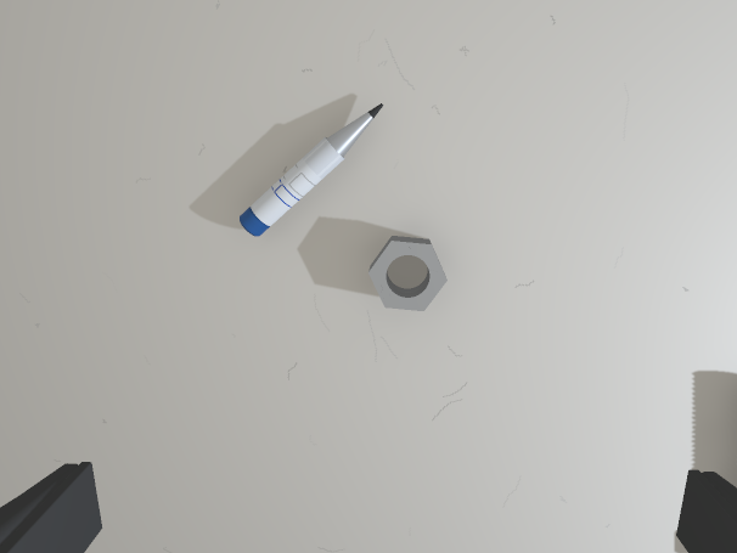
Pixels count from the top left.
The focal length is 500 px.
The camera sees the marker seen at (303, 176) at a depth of 22.6 centimeters.
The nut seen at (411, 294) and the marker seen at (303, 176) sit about 7.4 centimeters from each other.
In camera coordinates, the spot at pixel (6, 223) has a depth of 25.4 centimeters.
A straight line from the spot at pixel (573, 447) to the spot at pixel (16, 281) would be 30.1 centimeters long.
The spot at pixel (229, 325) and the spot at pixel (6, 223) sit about 11.9 centimeters from each other.
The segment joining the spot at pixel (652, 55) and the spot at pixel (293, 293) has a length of 20.2 centimeters.
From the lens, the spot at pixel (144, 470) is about 28.1 centimeters away.
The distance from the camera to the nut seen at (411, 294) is 23.6 centimeters.
